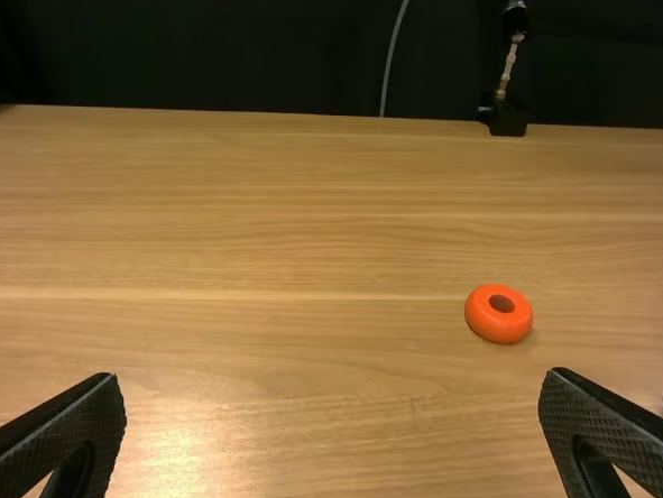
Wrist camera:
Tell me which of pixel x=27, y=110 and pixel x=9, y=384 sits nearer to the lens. pixel x=9, y=384
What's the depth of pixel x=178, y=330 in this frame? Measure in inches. Close to 11.0 inches.
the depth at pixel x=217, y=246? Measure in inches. About 13.8 inches.
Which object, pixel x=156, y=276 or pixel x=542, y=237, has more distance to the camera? Pixel x=542, y=237 is deeper.
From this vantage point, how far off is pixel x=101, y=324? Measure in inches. Its depth is about 10.9 inches.
